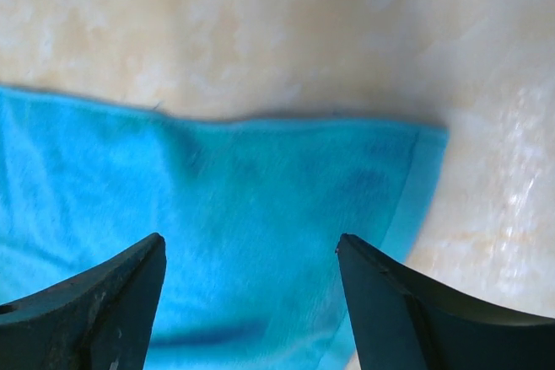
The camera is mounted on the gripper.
jaw tips to the towel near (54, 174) forward along the approach axis: 9.6 centimeters
L/R offset from the jaws to the towel: left 14.7 centimeters
